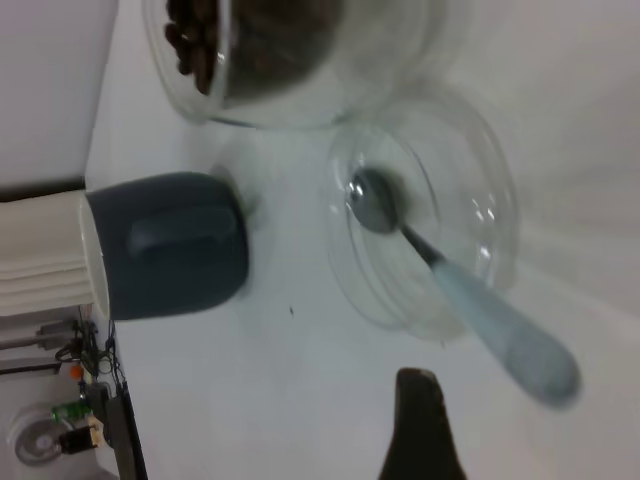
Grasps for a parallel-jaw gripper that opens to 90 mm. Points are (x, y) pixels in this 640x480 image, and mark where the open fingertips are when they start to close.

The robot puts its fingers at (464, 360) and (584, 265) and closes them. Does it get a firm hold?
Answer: Yes

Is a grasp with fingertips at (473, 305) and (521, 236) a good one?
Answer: Yes

